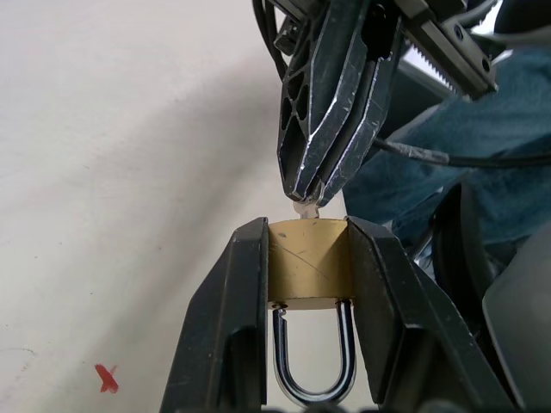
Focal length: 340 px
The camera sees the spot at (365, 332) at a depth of 0.08 m.
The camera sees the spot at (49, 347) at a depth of 0.16 m.
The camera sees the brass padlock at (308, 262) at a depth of 0.09 m.
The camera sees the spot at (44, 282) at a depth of 0.17 m.
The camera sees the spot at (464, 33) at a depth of 0.12 m.
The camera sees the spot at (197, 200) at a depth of 0.24 m.
